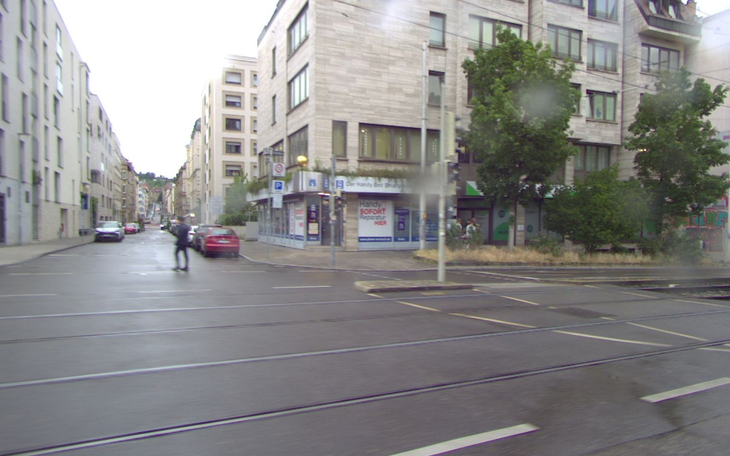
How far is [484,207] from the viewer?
93.9ft

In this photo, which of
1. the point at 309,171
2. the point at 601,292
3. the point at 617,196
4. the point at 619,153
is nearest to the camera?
the point at 601,292

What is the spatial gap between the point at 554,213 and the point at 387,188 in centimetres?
959

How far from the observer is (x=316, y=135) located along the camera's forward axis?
77.4 feet

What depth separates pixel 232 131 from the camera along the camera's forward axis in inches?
2245

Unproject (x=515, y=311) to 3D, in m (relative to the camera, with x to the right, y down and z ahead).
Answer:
(2.89, 1.54, 9.15)

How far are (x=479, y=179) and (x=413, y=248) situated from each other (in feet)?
17.0

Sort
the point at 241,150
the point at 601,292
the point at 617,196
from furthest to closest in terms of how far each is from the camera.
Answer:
the point at 241,150, the point at 617,196, the point at 601,292

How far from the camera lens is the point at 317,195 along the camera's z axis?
25.7 meters

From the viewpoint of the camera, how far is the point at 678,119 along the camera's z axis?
83.3 feet

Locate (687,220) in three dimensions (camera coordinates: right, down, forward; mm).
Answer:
(22058, -487, 33332)

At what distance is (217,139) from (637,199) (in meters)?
45.7

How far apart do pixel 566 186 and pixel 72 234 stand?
42485 millimetres

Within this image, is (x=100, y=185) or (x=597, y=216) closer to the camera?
(x=597, y=216)

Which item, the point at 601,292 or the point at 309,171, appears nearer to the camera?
the point at 601,292

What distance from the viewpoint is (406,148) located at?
2625 cm

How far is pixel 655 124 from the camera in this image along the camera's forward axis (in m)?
26.6

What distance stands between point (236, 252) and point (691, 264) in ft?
82.3

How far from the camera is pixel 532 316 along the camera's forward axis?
8493mm

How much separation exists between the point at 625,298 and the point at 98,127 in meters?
69.1

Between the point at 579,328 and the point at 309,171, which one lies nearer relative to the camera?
the point at 579,328

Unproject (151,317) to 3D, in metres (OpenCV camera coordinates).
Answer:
(-3.36, 1.35, 7.13)

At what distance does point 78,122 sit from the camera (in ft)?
153
